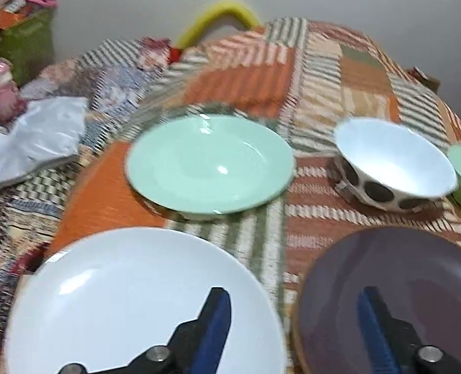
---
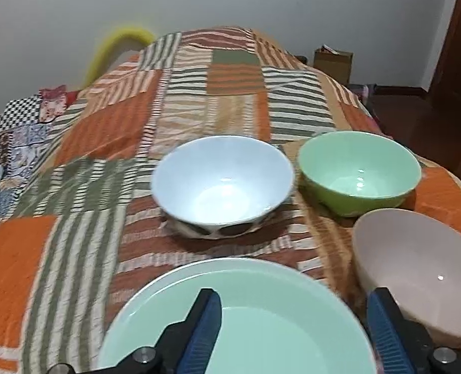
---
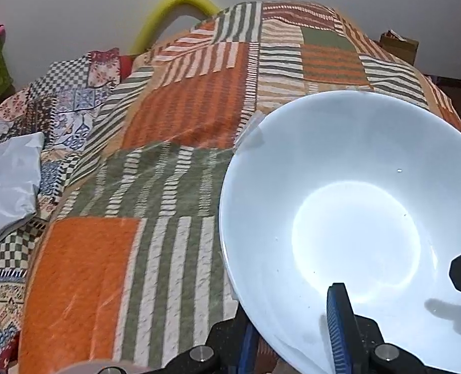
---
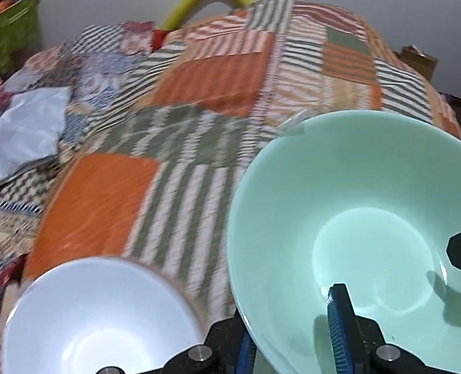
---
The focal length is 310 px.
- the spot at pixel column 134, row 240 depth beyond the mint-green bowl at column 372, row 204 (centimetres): 12.8
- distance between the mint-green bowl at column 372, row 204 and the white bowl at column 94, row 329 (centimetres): 21.0
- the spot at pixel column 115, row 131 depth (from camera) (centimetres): 41.3
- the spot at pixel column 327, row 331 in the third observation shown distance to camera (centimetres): 11.5
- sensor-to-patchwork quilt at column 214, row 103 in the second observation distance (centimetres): 56.0
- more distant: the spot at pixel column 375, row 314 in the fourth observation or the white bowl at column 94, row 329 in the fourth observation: white bowl at column 94, row 329 in the fourth observation
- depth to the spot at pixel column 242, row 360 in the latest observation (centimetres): 7.6
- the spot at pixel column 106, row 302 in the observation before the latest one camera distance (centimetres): 24.3
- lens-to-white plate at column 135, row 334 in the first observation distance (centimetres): 19.0
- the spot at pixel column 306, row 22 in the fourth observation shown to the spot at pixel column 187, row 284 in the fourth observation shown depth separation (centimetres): 38.9
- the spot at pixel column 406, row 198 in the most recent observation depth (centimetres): 14.9
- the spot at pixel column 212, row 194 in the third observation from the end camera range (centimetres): 35.7
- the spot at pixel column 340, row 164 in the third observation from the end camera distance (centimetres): 38.5
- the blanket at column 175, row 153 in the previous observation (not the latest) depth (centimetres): 38.5
